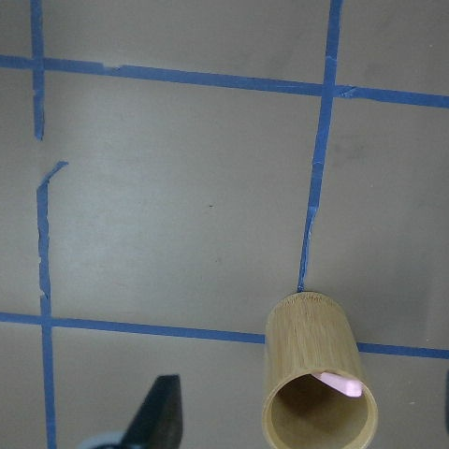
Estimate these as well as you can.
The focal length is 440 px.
Please report the up or down distance, in the wrist camera image, between the gripper's pointing line and the bamboo cylinder located at (307, 415). [inches] Format: JSON Positive means down.
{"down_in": 4.7}
How much approach distance remains between the fingertips and the bamboo cylinder located at (307, 415) (inches)? Format: JSON
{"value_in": 7.3}
